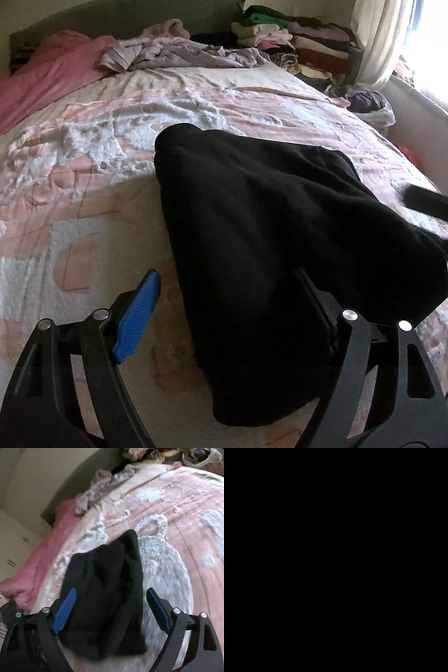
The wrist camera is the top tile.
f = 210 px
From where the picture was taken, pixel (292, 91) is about 54 centimeters away.
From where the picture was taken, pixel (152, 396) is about 10 centimeters away.
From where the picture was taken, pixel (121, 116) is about 31 centimeters away.
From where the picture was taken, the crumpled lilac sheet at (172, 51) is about 62 centimeters away.
